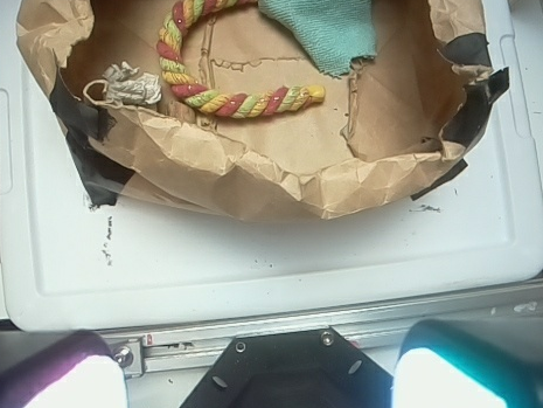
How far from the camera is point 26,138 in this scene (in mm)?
195

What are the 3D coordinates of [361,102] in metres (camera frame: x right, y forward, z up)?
(0.044, 0.193, 0.050)

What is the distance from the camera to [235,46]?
0.19m

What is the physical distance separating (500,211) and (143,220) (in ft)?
0.60

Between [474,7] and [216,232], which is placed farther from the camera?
[216,232]

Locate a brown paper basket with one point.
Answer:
(275, 179)

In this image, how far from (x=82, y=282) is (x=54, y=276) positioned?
0.051 ft

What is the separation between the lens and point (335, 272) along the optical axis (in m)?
0.19

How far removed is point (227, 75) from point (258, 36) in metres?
0.03

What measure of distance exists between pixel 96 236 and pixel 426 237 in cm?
16.8

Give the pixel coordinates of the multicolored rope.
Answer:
[195,84]

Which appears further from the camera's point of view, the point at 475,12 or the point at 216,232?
the point at 216,232

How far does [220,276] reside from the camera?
7.53 inches

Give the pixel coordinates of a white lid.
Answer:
[241,262]

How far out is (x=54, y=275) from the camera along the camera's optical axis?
18.9 centimetres

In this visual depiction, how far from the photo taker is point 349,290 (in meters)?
0.19

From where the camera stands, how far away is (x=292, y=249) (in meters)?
0.19

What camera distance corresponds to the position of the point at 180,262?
19.1 cm

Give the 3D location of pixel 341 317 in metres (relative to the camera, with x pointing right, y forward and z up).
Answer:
(0.036, 0.195, -0.057)
